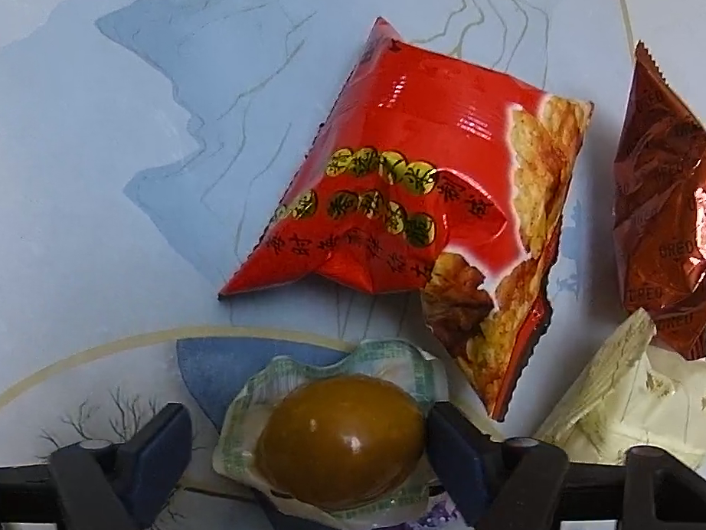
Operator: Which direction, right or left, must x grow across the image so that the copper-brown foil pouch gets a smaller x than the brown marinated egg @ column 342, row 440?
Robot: Left
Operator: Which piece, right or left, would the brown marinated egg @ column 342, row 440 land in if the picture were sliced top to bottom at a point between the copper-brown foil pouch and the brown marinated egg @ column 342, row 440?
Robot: Left
